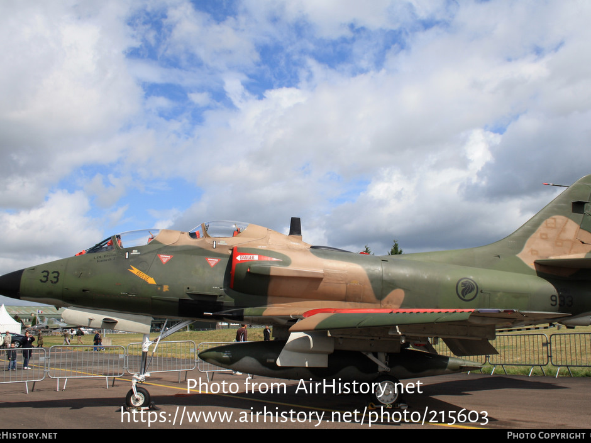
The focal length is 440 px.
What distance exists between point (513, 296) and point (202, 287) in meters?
6.80

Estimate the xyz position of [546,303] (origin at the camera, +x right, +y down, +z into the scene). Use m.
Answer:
(5.69, 1.87, 9.77)

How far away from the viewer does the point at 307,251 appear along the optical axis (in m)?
9.45

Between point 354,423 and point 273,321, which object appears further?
point 273,321

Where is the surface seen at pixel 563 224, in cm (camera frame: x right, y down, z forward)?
(678, 7, 1091)

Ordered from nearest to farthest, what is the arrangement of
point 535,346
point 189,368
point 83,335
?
point 189,368 < point 535,346 < point 83,335

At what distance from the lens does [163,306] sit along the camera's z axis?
8891mm

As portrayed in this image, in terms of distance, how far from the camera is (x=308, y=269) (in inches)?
354

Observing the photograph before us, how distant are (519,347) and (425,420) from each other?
54.6 ft

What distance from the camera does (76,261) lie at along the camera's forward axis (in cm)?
894

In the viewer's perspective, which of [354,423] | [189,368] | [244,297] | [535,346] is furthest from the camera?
[535,346]

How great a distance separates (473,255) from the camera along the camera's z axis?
1056 centimetres

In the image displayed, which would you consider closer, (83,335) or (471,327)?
(471,327)

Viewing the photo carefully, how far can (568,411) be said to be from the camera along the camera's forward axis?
8277 millimetres

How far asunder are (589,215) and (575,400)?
462cm

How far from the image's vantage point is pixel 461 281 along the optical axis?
31.2ft

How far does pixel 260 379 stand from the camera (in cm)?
1411

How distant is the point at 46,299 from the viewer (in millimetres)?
8758

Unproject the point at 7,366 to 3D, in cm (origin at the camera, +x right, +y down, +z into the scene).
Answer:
(-1429, 718, 2192)

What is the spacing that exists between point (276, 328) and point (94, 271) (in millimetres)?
4190

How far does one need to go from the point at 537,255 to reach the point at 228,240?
24.5 feet

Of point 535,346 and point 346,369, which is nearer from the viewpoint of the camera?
point 346,369

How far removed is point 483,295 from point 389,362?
2.60 meters
